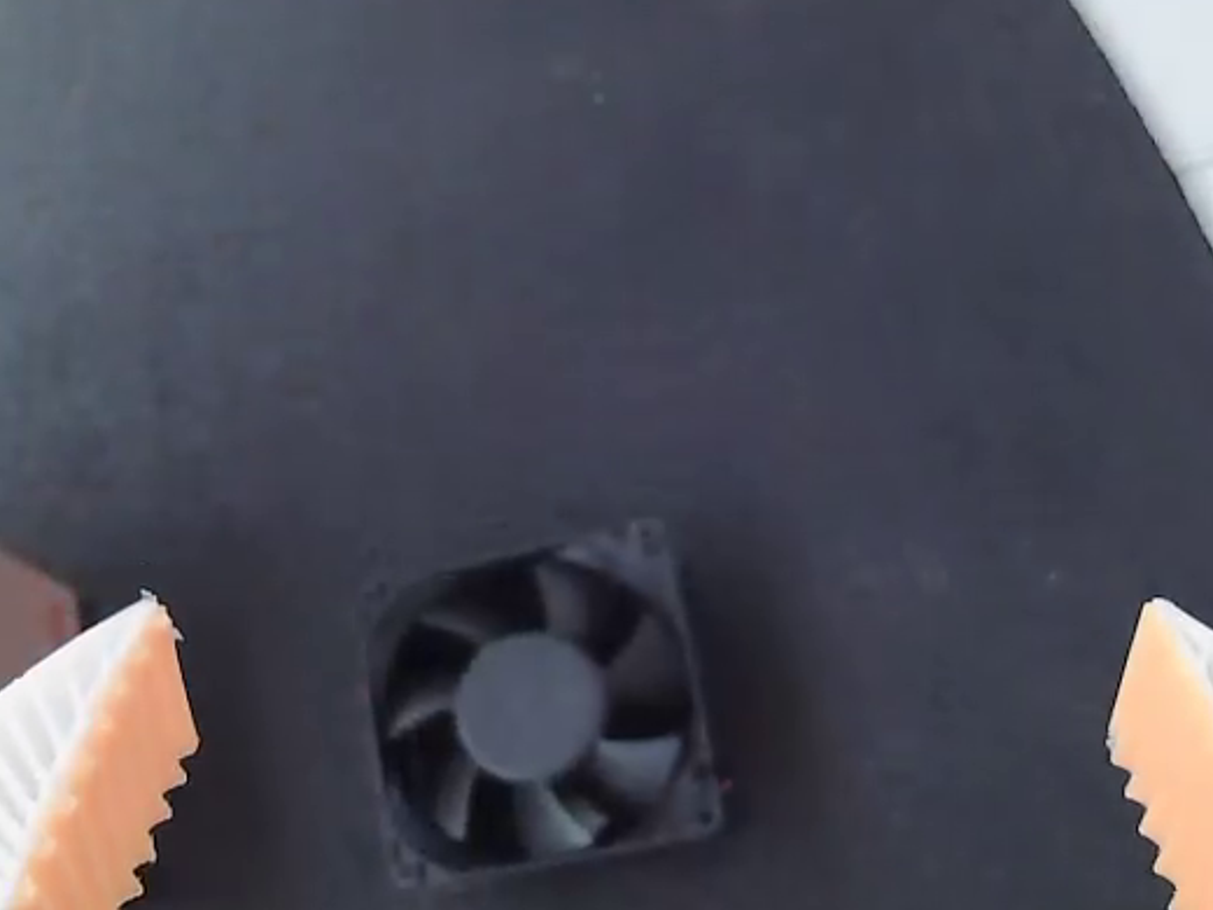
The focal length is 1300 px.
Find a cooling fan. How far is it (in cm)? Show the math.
Pixel: (535, 677)
Edge pixels: (379, 734), (695, 675)
Apparent size = √((695 - 379)² + (734 - 675)²) = 321 px
Actual size ≈ 9.0 cm
Distance = focal length × actual size / apparent size = 1300 × 9.0 / 321 = 36.4 cm
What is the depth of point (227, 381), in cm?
43.7
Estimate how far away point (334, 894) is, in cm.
36.1
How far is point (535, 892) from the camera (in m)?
0.352
